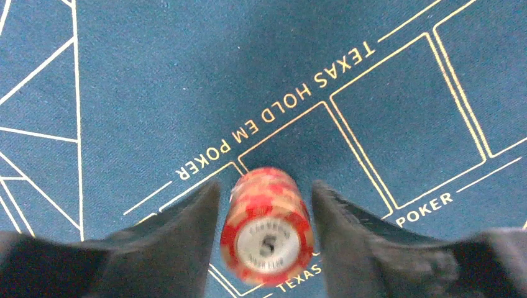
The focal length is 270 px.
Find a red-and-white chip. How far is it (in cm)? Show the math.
Pixel: (268, 240)
Edges: (227, 217), (313, 238)
Size in pixels = sqrt((313 - 227)**2 + (238 - 217)**2) = 89 px
Real size ~ 3.9 cm
Depth = focal length * real size / size in pixels = 270 * 3.9 / 89 = 11.8 cm
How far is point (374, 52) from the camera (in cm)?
14.2
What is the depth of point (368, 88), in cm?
14.8
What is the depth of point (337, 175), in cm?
16.5
